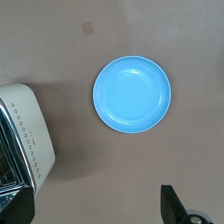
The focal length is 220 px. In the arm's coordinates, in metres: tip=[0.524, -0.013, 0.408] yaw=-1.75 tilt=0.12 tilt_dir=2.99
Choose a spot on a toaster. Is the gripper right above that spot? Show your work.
Toaster: at (16, 135)
Where the gripper would land: (107, 101)
Gap right in the picture: about -0.170 m
Gap up in the picture: about -0.033 m
Picture right, in the arm's axes = (cos(yaw), sin(yaw)) = (cos(-1.75), sin(-1.75)) = (-0.178, -0.984)
Picture up, in the arm's axes = (-sin(yaw), cos(yaw)) = (0.984, -0.178)
Move = gap right * picture right + gap up * picture up = -0.170 * (-0.178, -0.984) + (-0.033) * (0.984, -0.178) = (-0.002, 0.173) m
Goal = tip + move = (0.524, -0.013) + (-0.002, 0.173) = (0.522, 0.160) m
Length of the move = sqrt((-0.002)^2 + 0.173^2) = 0.173 m
Lined up (within 0.02 m)? 0.173 >= 0.02, so no
